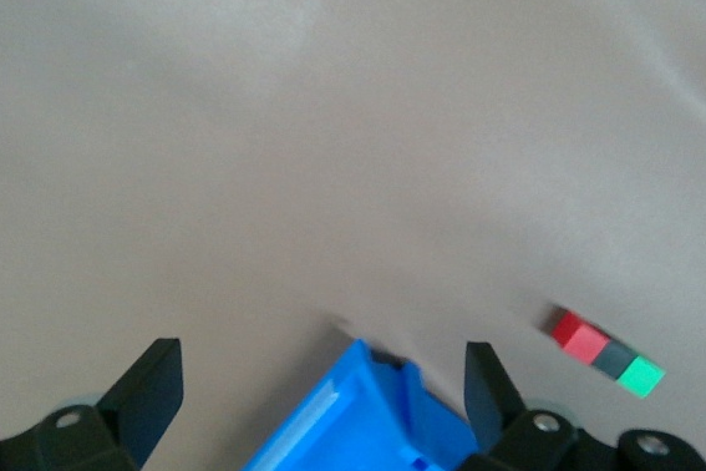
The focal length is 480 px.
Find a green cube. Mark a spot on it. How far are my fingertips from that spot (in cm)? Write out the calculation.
Where the fingertips would meet: pixel (324, 372), depth ≈ 16.4 cm
Green cube: pixel (643, 374), depth ≈ 46.7 cm
Ahead = object depth - fingertip depth = 46.7 - 16.4 = 30.3 cm
Right of the fingertips ≈ 29.2 cm
Down from the fingertips ≈ 11.8 cm
Distance = √(ahead² + right² + down²) = √(30.3² + 29.2² + 11.8²) = 43.7 cm
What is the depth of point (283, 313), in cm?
53.7
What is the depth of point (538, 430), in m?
0.10
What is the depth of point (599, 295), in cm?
50.0
